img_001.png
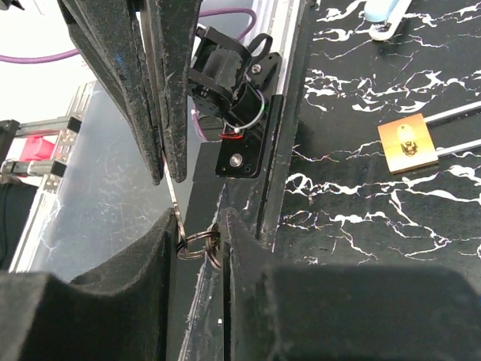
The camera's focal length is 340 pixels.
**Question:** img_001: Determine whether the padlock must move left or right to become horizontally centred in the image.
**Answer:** left

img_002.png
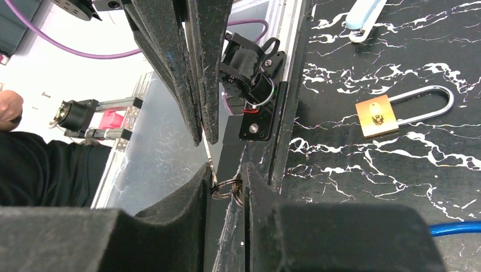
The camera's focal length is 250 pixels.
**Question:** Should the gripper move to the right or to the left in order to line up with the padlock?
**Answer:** right

